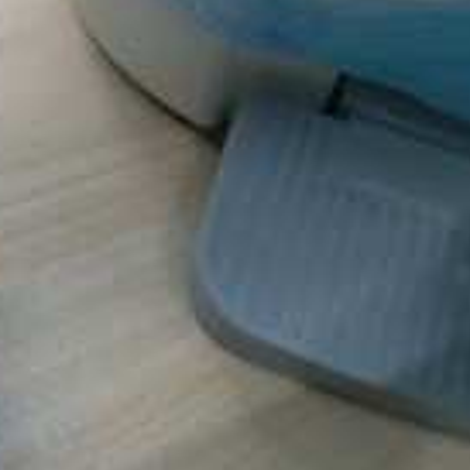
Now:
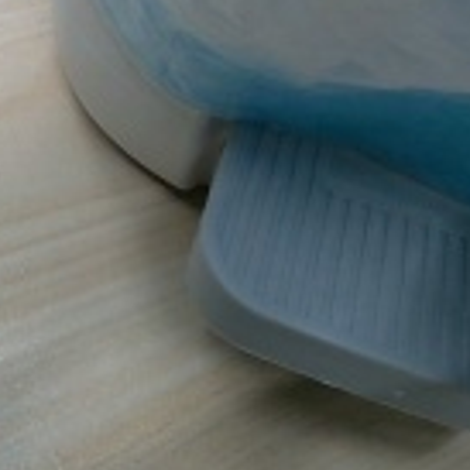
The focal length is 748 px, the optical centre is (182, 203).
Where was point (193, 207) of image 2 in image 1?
[215, 151]
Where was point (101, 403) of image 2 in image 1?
[113, 371]
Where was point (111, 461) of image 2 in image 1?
[125, 436]
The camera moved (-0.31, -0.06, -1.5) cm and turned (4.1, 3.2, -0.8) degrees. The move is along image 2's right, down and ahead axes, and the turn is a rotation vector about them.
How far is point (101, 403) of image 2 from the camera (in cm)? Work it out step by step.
Match in image 1: (113, 371)
Lens distortion: small
Without the rotation = (113, 371) rotated by (-4.1, -3.2, 0.8) degrees = (66, 428)
Parallax in x = 66 - 101 = -35 px
Pixels from centre = 66 - 182 = -116 px
Depth = (focal length * move right - pixels from centre * move ahead) / parallax = (748 * (-0.31) - (-116) * (-1.5)) / (-35) = (-231.88 - 174) / (-35) = -405.88 / (-35) = 11.6 cm
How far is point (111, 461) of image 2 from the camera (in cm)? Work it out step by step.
Match in image 1: (125, 436)
Lens distortion: small
Without the rotation = (125, 436) rotated by (-4.1, -3.2, 0.8) degrees = (77, 497)
Parallax in y = 497 - 461 = 36 px
Pixels from centre = 497 - 203 = 294 px
Depth = (focal length * move down - pixels from centre * move ahead) / parallax = (748 * (-0.06) - 294 * (-1.5)) / 36 = (-44.88 - (-441)) / 36 = 396.12 / 36 = 11.0 cm
